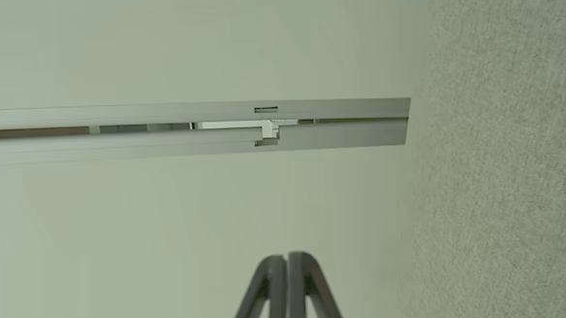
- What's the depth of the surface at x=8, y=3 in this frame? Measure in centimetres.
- 63.6cm.
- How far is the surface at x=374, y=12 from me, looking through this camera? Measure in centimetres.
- 68.3cm.
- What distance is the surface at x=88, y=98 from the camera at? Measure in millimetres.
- 694mm.
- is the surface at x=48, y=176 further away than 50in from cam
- Nope.
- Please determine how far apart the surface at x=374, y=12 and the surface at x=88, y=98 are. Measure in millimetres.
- 414mm.
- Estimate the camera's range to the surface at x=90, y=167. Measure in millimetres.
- 731mm.
